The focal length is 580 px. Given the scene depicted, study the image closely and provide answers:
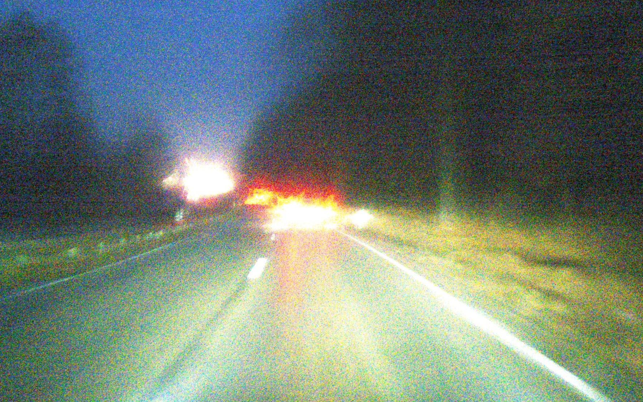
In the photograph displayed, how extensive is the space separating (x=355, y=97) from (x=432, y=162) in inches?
447

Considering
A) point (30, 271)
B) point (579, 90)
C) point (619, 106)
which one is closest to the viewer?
point (30, 271)

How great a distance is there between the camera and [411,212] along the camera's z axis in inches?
1329

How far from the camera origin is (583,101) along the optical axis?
1581cm

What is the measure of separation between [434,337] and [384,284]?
4.60 m

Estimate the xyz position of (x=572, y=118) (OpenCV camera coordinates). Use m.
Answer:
(7.08, -2.22, 16.40)

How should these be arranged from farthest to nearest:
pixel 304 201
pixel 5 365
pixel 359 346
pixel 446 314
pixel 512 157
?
pixel 304 201, pixel 512 157, pixel 446 314, pixel 359 346, pixel 5 365

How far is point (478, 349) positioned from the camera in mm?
6513

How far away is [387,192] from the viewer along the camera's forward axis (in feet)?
140

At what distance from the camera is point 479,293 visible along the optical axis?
1000 centimetres

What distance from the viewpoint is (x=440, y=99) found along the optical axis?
23.9 meters

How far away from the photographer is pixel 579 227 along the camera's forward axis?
17.3 metres

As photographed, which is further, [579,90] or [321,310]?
[579,90]

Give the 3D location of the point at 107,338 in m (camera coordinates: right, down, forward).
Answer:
(-2.49, 1.52, 6.82)

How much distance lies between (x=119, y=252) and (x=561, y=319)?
14.6 meters

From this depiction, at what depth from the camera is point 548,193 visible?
17.8 meters

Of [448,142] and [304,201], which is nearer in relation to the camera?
[448,142]

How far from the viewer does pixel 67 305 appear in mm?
8912

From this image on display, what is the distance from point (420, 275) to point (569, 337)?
623 centimetres

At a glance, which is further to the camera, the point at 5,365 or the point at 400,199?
the point at 400,199

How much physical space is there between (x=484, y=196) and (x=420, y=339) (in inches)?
847

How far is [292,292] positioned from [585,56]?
1178 centimetres

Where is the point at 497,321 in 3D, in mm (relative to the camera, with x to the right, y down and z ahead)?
(2326, 1519, 7690)
